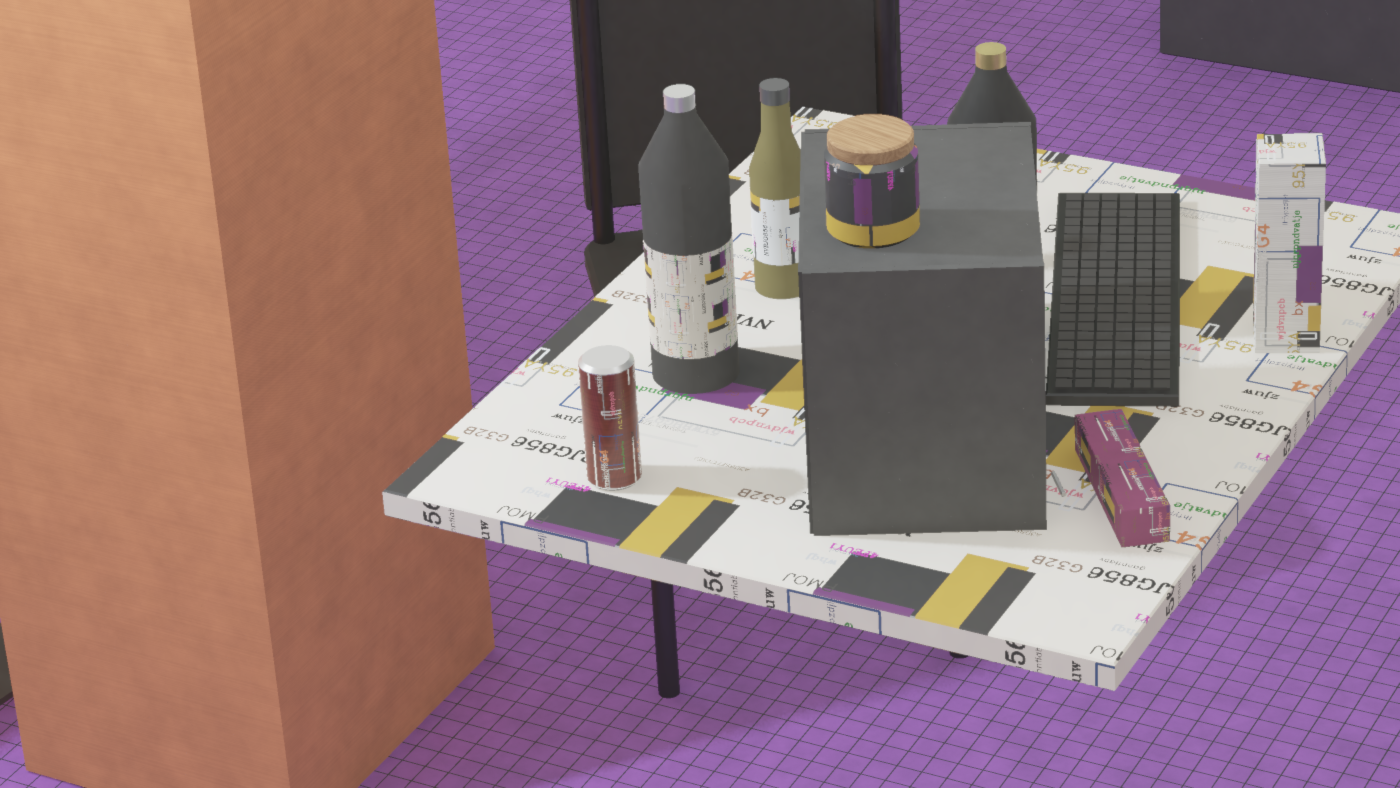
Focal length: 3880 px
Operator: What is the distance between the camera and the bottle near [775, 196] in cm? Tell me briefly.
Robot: Seen from the camera, the bottle near [775, 196] lies at a depth of 395 cm.
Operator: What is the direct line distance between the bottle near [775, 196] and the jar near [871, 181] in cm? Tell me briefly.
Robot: The Euclidean distance from the bottle near [775, 196] to the jar near [871, 181] measures 49 cm.
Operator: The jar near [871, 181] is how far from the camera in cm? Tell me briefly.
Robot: Looking through the camera, the jar near [871, 181] is about 346 cm away.
